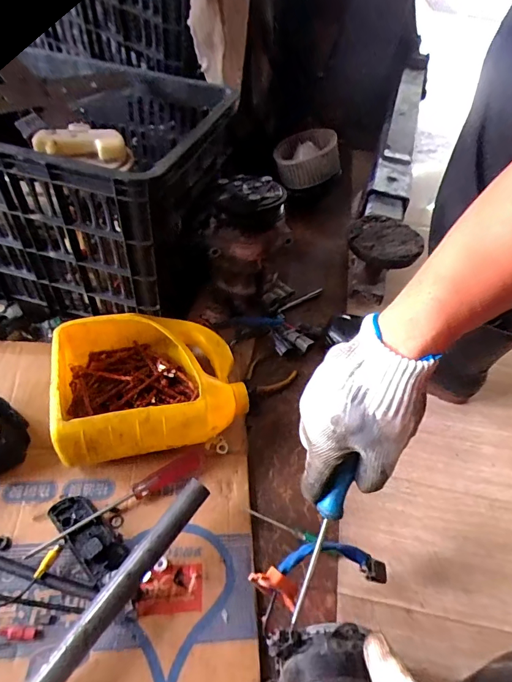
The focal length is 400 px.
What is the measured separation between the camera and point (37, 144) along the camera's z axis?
1.542ft

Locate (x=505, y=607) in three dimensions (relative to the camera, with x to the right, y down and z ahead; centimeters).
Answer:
(27.5, 29.3, 43.5)

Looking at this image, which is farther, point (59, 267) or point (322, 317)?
point (322, 317)

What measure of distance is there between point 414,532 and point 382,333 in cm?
32.8

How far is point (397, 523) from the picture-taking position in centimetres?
48.7

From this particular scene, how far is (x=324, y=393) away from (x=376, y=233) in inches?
18.07

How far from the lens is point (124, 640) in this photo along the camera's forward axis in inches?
14.82

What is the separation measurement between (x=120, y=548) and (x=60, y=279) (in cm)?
37.7

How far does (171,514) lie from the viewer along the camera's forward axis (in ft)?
1.31

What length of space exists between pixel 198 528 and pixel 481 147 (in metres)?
0.52

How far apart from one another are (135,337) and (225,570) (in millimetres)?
319

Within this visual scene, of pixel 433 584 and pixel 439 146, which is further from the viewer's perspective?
pixel 439 146

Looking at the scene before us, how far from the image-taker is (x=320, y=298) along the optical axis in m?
0.74

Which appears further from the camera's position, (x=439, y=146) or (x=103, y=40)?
(x=439, y=146)

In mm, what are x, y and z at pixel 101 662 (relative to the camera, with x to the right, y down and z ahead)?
(-142, 296, 363)

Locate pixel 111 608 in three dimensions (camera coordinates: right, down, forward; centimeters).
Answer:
(-13.0, 24.0, 35.4)

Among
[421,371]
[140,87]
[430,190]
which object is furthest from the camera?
[430,190]

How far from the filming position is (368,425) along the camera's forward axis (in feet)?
0.90

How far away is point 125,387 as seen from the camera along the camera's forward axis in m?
0.52

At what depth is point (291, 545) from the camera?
45.6 centimetres

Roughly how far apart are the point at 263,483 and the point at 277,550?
0.254ft

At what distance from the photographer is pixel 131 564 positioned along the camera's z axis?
1.221 ft

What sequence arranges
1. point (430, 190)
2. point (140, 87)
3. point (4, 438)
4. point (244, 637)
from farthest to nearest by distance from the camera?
point (430, 190) → point (140, 87) → point (4, 438) → point (244, 637)
